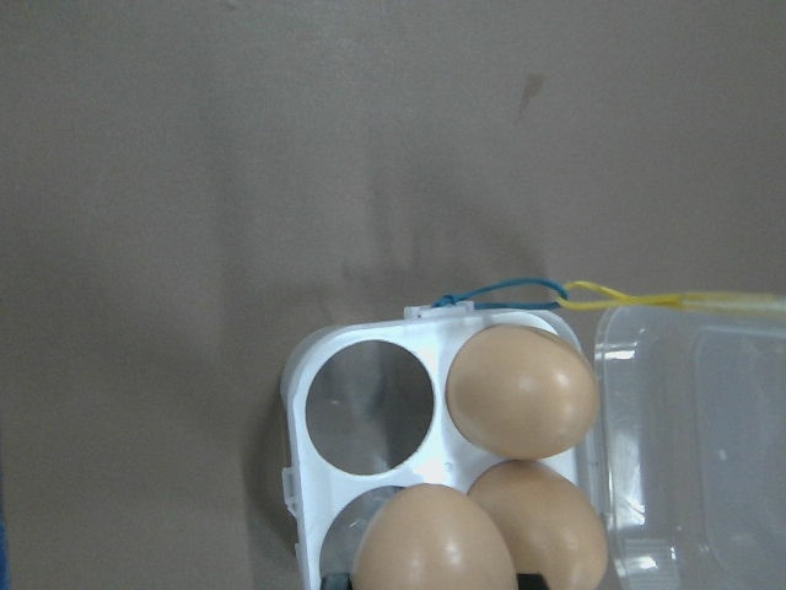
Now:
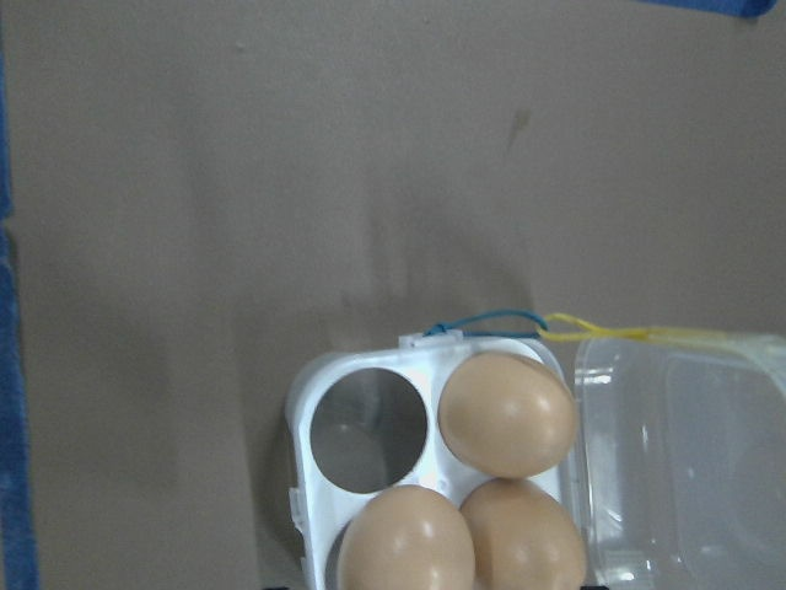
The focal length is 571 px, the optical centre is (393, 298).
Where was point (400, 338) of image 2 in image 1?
[406, 309]
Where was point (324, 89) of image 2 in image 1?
[323, 48]
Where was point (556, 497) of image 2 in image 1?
[574, 480]
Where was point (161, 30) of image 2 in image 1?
out of view
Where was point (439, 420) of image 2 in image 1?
[446, 398]
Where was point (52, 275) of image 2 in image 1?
[31, 242]
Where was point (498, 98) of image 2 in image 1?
[508, 62]
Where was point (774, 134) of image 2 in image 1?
out of view
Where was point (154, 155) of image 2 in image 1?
[141, 116]
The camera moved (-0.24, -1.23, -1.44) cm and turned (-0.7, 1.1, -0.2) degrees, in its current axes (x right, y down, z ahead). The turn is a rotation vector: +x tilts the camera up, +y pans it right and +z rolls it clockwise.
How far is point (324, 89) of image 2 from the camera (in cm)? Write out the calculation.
Same point in image 1: (323, 48)
Lens distortion: small
Without the rotation = (323, 48) rotated by (0.7, -1.1, 0.2) degrees = (312, 39)
Disparity in y = 39 − 89 = -50 px
Pixels from centre = 39 − 298 = -259 px
Depth = (focal length × move down − pixels from centre × move ahead) ÷ disparity = (571 × (-1.23) − (-259) × (-1.44)) ÷ (-50) = (-702.33 − 372.96) ÷ (-50) = -1075.29 ÷ (-50) = 21.5 cm
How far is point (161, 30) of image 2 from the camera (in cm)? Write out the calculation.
Same point in image 1: out of view, so can't triangulate
Estimated depth ≈ 20.0 cm
